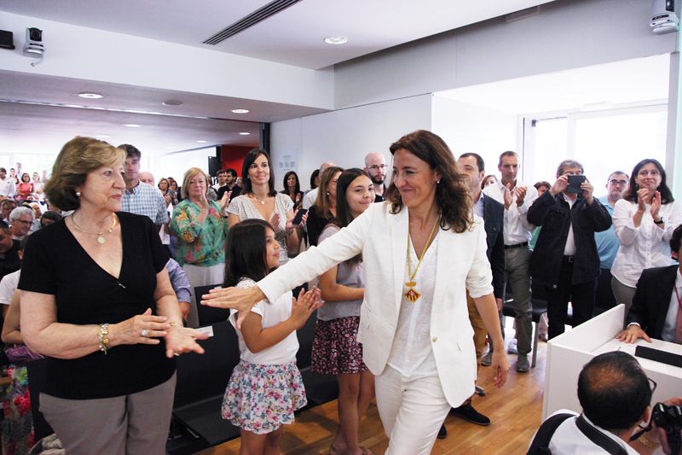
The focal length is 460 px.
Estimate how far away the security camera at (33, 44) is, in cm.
457.8
